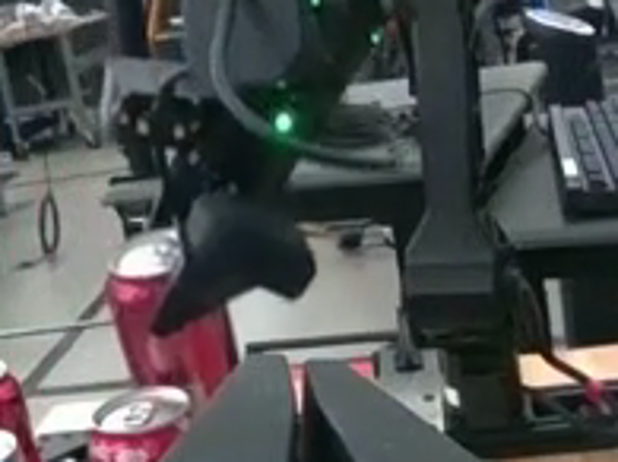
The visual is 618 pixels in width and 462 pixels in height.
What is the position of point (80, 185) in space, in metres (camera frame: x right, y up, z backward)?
(-1.262, 0.253, -5.553)

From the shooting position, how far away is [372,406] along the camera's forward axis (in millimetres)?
91

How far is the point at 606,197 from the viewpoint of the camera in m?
1.064

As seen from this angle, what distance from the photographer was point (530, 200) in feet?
3.762

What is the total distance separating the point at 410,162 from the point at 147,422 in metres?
0.652

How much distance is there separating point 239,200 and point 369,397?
0.409 meters

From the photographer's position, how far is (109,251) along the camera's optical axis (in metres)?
4.547

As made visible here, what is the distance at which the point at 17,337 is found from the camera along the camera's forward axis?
12.146 ft

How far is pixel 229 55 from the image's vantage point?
44.8 cm

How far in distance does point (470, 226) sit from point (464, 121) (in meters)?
0.074

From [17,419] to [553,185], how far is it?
2.416 ft

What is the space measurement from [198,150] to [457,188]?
258 mm

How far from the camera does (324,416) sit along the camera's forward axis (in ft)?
0.296

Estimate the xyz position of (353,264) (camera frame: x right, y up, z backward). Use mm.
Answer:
(156, -125, -3928)

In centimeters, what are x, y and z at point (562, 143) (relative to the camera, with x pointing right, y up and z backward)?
(30.0, 10.5, -127.1)

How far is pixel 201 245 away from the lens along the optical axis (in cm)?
48.4

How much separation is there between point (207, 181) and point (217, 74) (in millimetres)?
98

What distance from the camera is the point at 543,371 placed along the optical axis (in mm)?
875
